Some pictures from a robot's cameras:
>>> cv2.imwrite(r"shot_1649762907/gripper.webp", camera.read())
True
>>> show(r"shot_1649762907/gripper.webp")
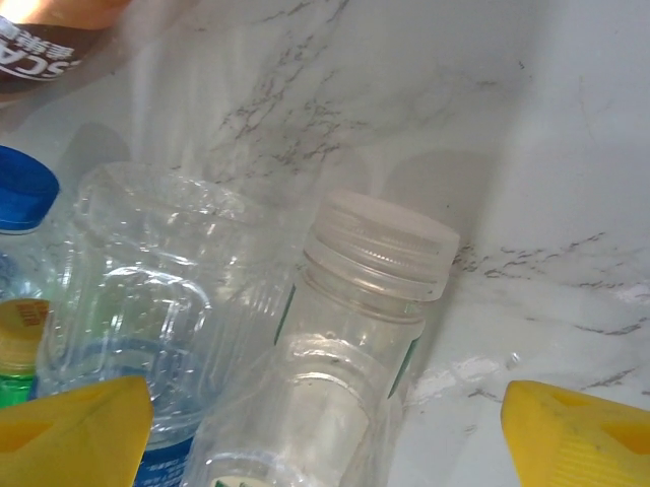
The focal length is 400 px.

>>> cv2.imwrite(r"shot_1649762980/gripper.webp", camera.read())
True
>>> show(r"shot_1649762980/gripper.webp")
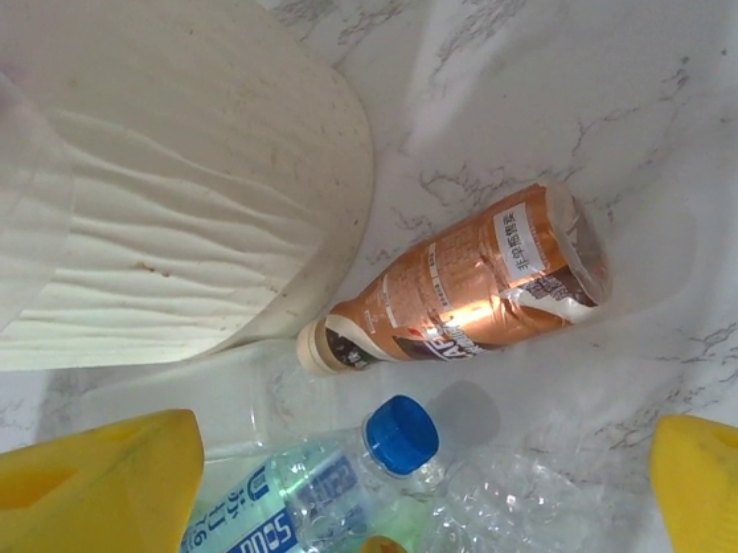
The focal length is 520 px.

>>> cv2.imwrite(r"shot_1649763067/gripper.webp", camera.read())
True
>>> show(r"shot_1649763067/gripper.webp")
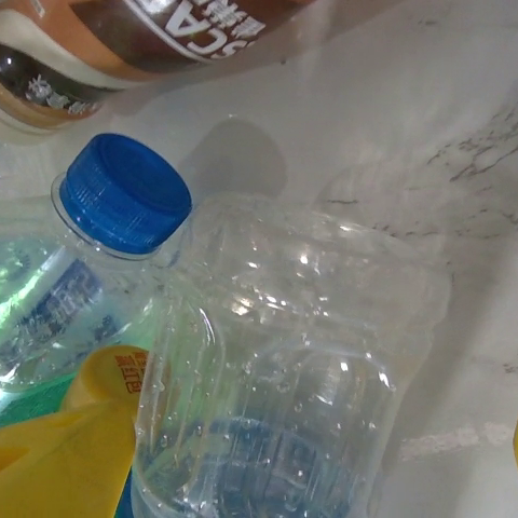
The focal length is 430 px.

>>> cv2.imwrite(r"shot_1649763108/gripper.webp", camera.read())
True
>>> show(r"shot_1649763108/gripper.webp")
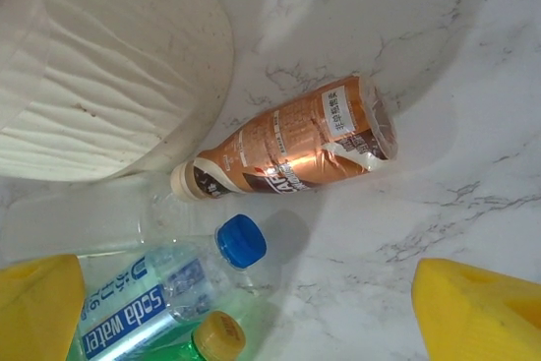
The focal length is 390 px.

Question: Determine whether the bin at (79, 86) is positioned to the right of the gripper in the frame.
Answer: No

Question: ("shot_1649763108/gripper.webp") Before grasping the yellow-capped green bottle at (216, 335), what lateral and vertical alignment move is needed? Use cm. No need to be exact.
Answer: Left 2 centimeters, down 14 centimeters

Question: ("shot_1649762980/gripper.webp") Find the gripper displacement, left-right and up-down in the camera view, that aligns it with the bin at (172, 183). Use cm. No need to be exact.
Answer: Left 10 centimeters, up 1 centimeter

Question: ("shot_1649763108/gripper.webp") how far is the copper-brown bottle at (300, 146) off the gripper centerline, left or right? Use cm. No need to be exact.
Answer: Right 3 centimeters

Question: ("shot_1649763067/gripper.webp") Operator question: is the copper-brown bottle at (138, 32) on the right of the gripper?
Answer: No

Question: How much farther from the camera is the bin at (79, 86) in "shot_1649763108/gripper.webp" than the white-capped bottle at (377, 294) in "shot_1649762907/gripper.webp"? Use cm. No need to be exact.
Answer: 8 centimeters

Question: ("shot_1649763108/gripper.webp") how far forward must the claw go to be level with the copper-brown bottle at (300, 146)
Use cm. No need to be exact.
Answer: 13 centimeters

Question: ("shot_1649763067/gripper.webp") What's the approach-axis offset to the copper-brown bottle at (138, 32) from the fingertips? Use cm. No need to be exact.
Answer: 5 centimeters

